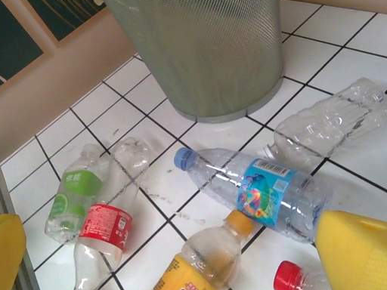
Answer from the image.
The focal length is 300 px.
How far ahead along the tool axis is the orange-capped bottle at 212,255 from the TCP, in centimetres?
Roughly 14.5 centimetres
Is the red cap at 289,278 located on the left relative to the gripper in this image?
No
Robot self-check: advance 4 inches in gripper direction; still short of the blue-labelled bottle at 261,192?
Yes
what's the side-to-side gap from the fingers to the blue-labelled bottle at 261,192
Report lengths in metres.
Right: 0.102 metres
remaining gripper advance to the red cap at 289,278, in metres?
Roughly 0.112 metres
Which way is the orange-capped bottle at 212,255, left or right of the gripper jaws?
Right
